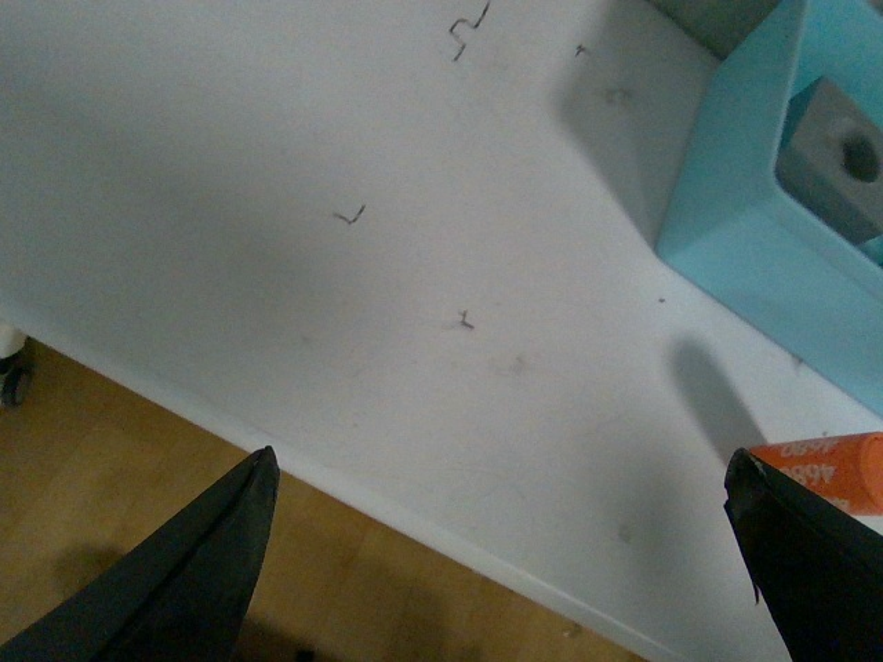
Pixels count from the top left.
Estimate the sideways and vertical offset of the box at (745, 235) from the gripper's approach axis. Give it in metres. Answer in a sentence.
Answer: In gripper coordinates, pointing the fingers straight at the box at (745, 235) calls for a shift of 0.179 m right and 0.044 m down.
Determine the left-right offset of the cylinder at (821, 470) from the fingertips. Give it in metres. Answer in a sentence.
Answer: The lateral shift required before the jaws line up with the cylinder at (821, 470) is 0.212 m right.
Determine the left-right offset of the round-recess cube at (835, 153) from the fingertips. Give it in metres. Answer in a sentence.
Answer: The lateral shift required before the jaws line up with the round-recess cube at (835, 153) is 0.265 m right.
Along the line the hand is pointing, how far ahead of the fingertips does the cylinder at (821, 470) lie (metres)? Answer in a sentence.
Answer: Only counting the approach direction, the cylinder at (821, 470) is forward of the fingertip plane by 0.158 m.
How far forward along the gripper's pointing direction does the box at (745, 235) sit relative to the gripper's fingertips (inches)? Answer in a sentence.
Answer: Along the gripper's pointing direction, the box at (745, 235) lies ahead of the fingertips by 9.7 in.
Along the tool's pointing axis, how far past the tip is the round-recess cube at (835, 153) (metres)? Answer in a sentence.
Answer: The axial distance from the jaws to the round-recess cube at (835, 153) is 0.314 m.
